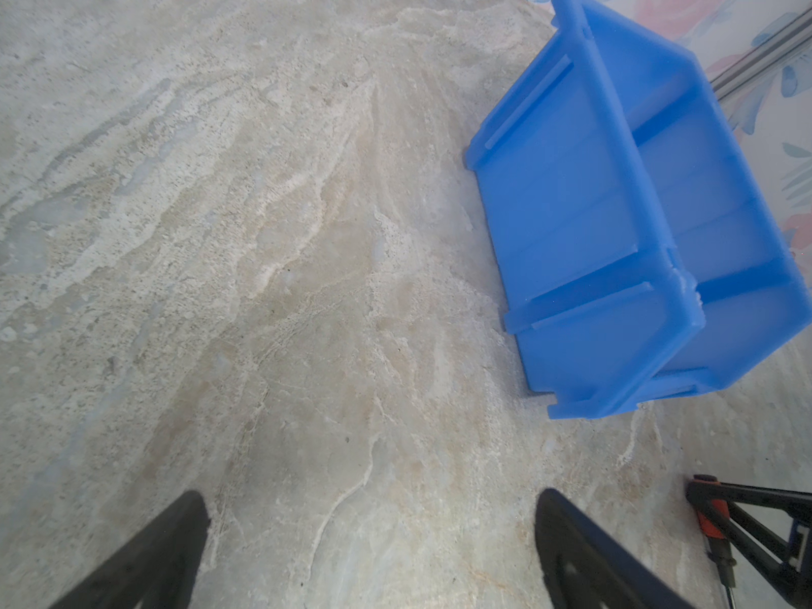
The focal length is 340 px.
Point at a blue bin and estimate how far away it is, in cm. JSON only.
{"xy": [654, 286], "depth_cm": 16.3}
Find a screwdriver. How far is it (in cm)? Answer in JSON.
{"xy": [719, 554], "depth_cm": 26.5}
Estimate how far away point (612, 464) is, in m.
0.258
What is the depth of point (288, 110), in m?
0.232
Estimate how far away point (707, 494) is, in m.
0.269
